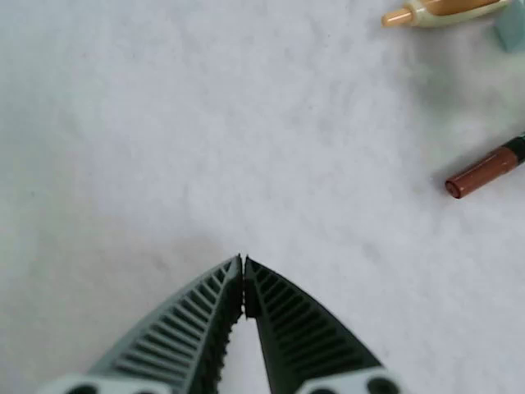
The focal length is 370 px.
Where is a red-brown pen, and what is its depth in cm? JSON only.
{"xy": [484, 168], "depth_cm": 19.1}
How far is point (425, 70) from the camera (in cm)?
21.0
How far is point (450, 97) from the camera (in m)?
0.208
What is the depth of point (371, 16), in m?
0.213
